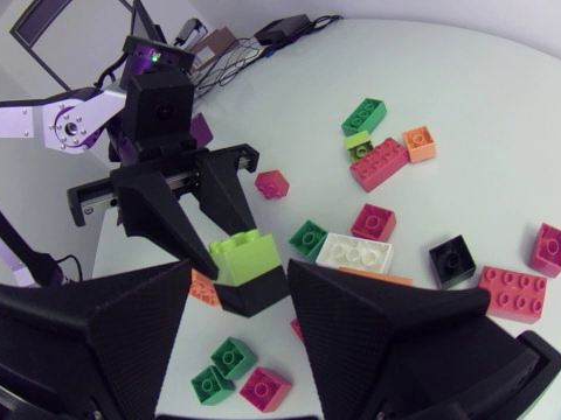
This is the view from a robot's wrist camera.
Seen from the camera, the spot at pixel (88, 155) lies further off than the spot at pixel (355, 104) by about 181.1 centimetres.
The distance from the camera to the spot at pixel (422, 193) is 24.1 centimetres.
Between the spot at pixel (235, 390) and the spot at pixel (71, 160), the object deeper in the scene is the spot at pixel (71, 160).
